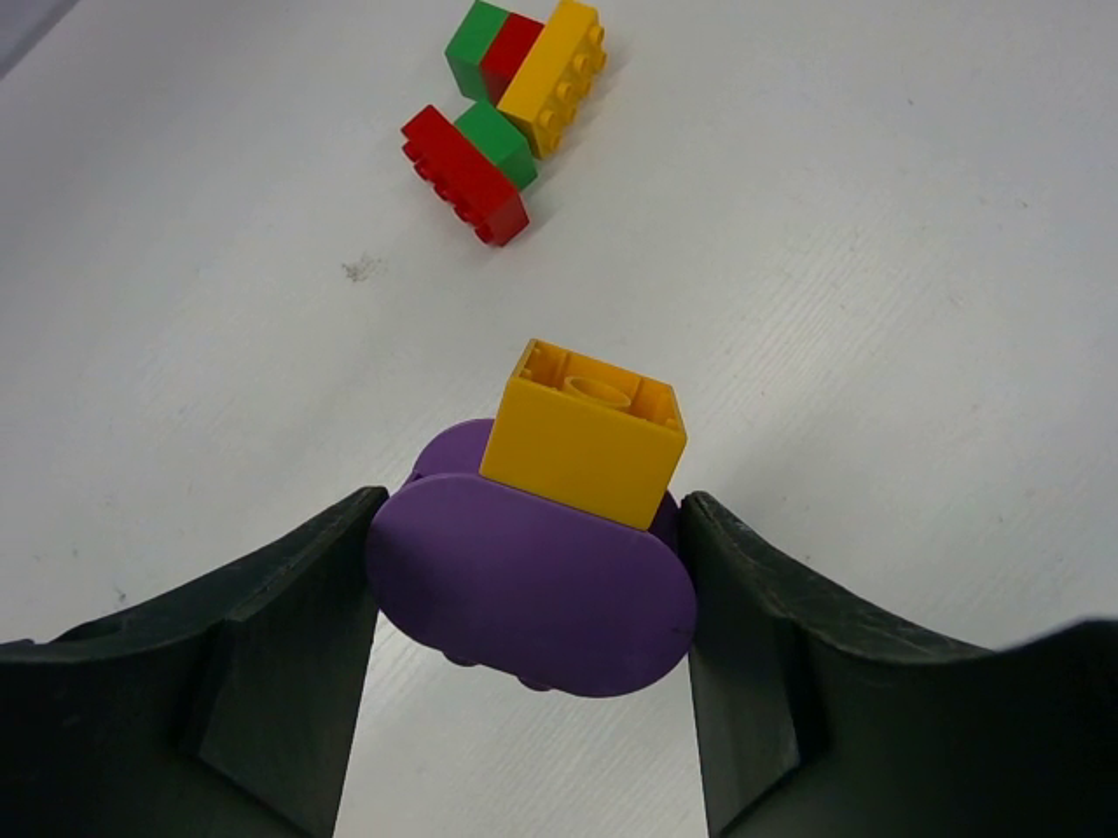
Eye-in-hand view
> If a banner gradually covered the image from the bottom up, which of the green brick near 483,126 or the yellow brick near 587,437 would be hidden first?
The yellow brick.
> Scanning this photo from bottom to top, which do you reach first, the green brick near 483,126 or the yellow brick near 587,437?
The yellow brick.
